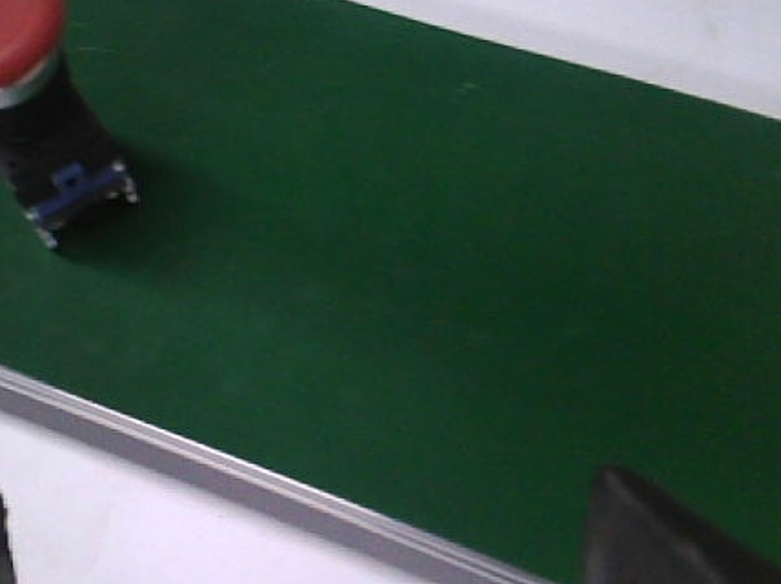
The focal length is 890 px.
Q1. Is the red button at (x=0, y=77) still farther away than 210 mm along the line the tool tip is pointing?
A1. no

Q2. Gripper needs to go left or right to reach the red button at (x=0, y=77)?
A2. left

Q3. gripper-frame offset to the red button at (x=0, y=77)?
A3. left by 63 mm, up by 49 mm, forward by 90 mm

